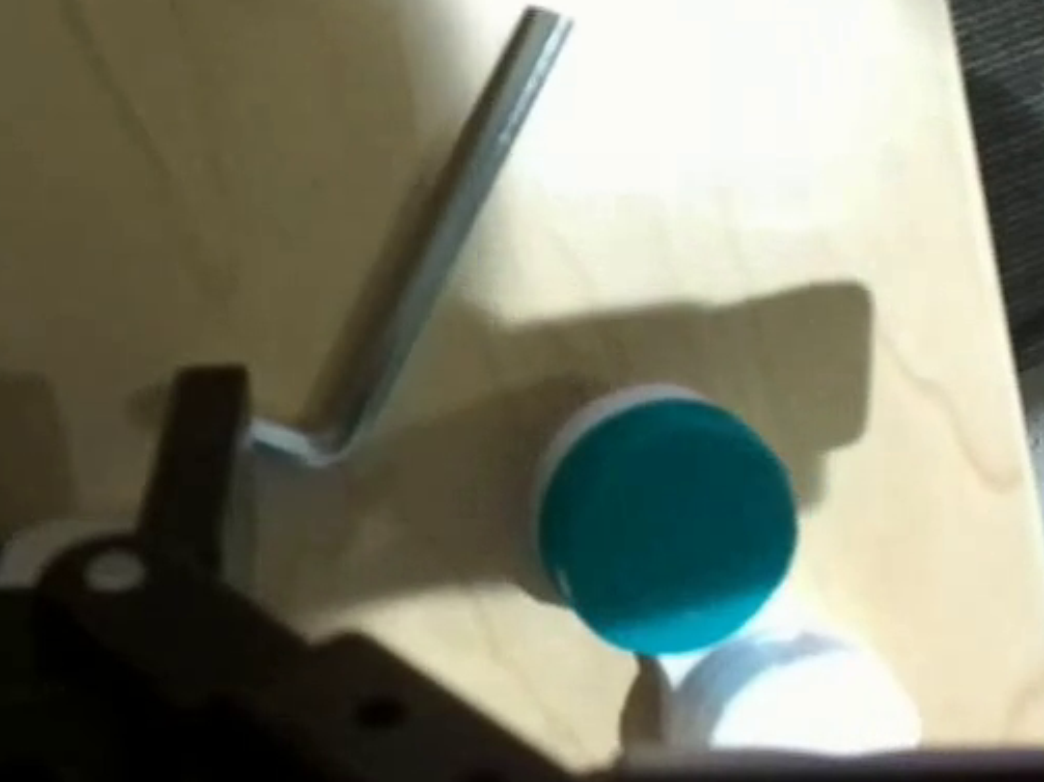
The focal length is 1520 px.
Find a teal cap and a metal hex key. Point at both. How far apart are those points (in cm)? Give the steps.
Teal cap: at (669, 521), depth ≈ 17.9 cm
Metal hex key: at (420, 272), depth ≈ 17.8 cm
Gap in the image plane ≈ 4.1 cm
Depth gap = 17.9 - 17.8 = 0.1 cm
Total distance = √(gap in the image plane² + depth gap²) = √(4.1² + 0.1²) = 4.1 cm
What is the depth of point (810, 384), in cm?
19.4
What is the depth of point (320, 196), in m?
0.174
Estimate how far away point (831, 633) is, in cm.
20.3
